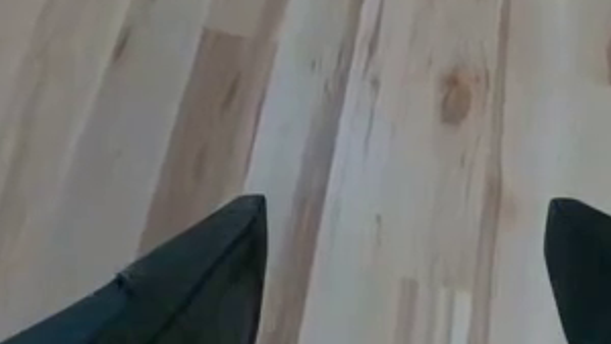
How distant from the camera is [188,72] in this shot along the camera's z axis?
37.4cm

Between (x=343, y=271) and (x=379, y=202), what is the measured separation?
4.3cm

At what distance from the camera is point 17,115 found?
356 millimetres

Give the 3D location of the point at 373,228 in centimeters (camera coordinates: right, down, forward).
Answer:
(3.8, 3.1, 36.2)

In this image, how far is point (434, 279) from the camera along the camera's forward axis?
0.358 meters

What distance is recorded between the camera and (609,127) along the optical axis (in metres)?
0.395

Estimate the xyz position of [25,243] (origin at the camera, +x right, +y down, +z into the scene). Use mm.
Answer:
(-137, 34, 340)

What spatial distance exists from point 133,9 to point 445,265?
0.227m

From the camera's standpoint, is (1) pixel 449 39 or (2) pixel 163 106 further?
(1) pixel 449 39

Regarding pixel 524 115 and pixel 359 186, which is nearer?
pixel 359 186

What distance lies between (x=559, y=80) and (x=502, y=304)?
14.6 centimetres

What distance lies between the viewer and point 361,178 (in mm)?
369

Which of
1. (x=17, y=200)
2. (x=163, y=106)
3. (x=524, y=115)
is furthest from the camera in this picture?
(x=524, y=115)

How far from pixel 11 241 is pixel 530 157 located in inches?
11.19

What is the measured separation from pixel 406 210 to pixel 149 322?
0.307 m

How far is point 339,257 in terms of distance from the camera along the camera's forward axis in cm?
35.5

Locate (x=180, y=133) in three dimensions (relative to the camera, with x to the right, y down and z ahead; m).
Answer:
(-0.067, -0.022, 0.364)

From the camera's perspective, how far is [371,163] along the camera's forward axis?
371 millimetres

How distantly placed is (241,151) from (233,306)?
281mm

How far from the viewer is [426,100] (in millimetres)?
386

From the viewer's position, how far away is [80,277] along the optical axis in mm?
338

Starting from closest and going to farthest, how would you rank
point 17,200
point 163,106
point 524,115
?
1. point 17,200
2. point 163,106
3. point 524,115
